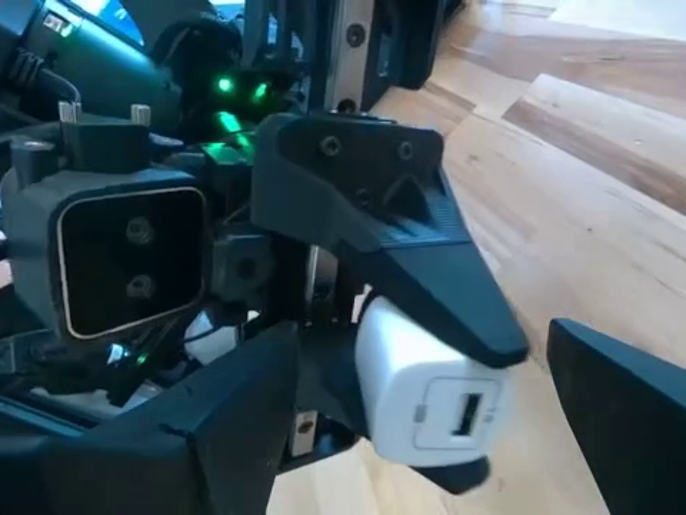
In the robot's view, is the white adapter narrower than 73 mm?
(1) No
(2) Yes
2

In camera-relative terms, what left/right, up/down and forward/back movement carries the small port seen at (473, 398) to the position of the white adapter seen at (435, 395)?
8 mm left, 1 mm up and 1 mm back

